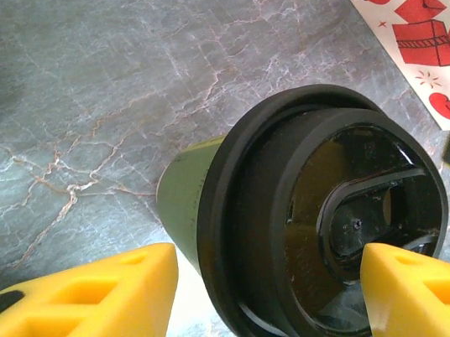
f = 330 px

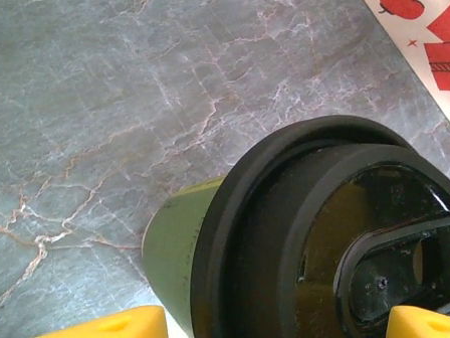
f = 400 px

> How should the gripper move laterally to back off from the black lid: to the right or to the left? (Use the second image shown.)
left
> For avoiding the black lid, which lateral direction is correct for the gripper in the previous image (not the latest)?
left
